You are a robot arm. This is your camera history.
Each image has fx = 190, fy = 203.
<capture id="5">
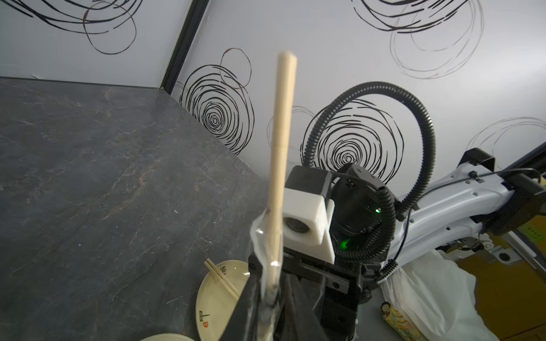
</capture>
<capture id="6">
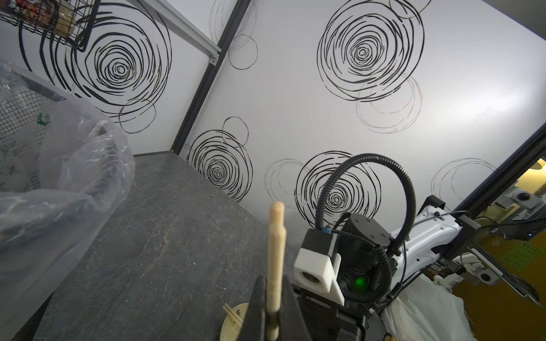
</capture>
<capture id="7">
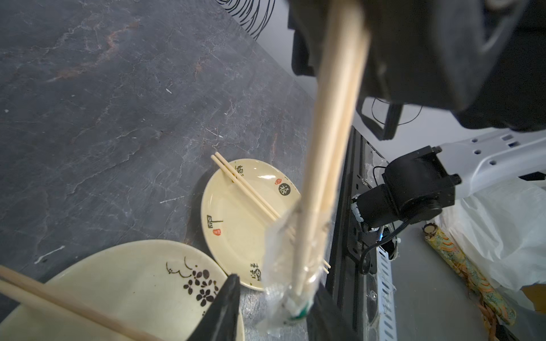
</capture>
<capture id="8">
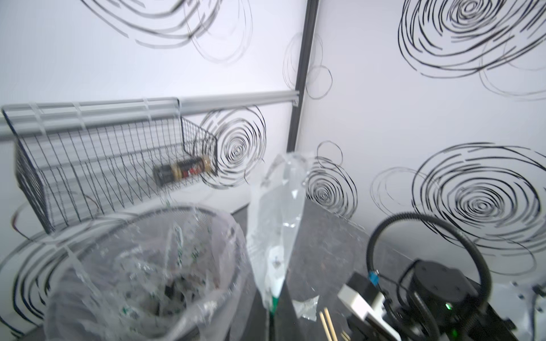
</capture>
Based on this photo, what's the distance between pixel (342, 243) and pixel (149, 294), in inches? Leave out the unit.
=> 23.1
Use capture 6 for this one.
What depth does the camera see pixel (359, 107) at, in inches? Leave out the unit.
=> 26.1
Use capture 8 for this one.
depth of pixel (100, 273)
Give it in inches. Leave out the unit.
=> 11.6
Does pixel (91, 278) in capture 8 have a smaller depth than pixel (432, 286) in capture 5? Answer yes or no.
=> Yes
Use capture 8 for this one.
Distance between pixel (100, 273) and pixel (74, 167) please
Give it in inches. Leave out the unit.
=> 8.5
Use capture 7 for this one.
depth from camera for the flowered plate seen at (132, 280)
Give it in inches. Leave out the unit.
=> 5.9
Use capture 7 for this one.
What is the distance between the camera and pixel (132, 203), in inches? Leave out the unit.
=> 7.0
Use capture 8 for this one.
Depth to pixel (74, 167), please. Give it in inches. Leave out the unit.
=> 14.8
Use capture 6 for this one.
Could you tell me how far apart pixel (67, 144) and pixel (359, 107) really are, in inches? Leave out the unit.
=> 28.3
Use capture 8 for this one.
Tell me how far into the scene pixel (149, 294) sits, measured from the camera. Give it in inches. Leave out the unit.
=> 13.8
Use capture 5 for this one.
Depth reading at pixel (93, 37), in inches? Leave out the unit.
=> 17.8
